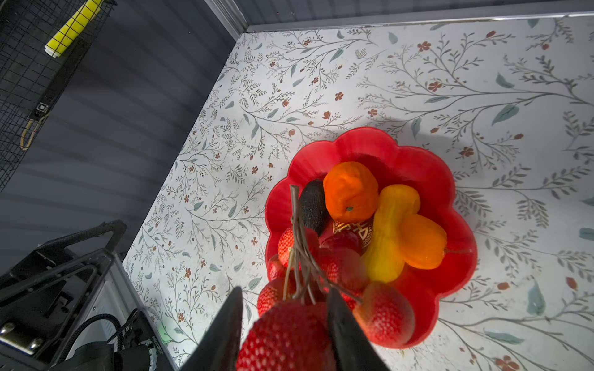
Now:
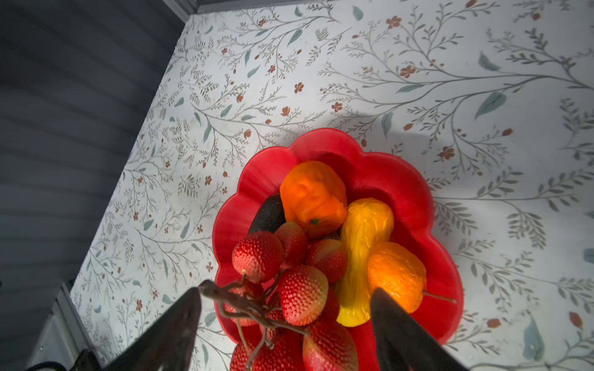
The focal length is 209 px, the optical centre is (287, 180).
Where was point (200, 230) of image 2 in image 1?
[246, 211]
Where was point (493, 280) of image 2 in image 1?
[504, 252]
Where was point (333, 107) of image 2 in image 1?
[369, 112]
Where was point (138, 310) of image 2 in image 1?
[187, 276]
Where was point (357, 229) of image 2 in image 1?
[389, 206]
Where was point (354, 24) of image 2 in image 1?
[389, 47]
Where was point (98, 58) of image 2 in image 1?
[167, 65]
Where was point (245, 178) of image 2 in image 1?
[294, 165]
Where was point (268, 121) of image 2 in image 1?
[311, 123]
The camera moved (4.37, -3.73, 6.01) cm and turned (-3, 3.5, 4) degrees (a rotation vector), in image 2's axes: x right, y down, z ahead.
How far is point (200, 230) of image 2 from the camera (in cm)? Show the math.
Match in image 1: (246, 211)
Lens distortion: small
Corrected for the turn = (246, 211) rotated by (3, -3.5, -4) degrees = (235, 203)
Shift in x = 235 - 200 = 35 px
Pixels from centre = 235 - 287 = -52 px
Depth = (focal length * move right - pixels from centre * move ahead) / shift = (209 * 4.37 - (-52) * 6.01) / 35 = (913.33 - (-312.52)) / 35 = 1225.85 / 35 = 35.0 cm
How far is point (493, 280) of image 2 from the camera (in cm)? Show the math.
Match in image 1: (504, 252)
Lens distortion: small, but non-square pixels can throw off triangulation
Estimated depth: about 18.3 cm
